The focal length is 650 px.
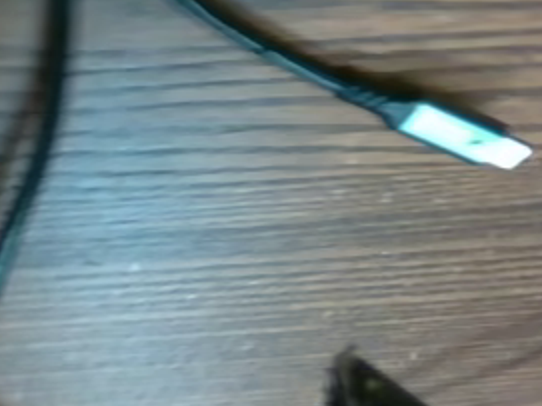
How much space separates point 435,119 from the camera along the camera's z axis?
151 mm

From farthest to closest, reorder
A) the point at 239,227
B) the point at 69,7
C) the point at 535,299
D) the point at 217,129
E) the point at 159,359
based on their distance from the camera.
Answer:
the point at 535,299, the point at 159,359, the point at 239,227, the point at 217,129, the point at 69,7

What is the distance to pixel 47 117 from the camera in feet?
0.422

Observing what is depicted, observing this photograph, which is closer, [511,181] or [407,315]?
[511,181]

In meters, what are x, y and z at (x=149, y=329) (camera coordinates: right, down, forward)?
(-0.034, 0.035, 0.180)

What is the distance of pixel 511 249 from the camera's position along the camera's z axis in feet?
0.632

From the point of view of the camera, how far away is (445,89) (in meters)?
0.151

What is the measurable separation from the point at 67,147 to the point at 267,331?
0.280ft

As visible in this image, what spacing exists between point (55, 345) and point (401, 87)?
112 mm

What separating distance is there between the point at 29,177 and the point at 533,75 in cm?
11.3

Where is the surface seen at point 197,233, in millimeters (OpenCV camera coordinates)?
(-19, 7, 161)

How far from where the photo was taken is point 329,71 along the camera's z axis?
0.140 meters

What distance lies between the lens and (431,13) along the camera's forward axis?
137 mm

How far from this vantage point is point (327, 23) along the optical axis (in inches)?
5.21

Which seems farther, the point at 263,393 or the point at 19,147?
the point at 263,393

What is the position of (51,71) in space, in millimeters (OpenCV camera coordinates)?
(-43, -26, 122)

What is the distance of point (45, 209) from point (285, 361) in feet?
0.303

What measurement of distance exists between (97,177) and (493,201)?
0.327 ft

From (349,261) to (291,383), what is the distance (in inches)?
2.09

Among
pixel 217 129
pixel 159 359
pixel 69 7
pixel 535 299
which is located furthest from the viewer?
pixel 535 299

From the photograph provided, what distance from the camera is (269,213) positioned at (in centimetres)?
16.2

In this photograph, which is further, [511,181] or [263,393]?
[263,393]

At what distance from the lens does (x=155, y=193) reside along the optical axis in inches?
5.89
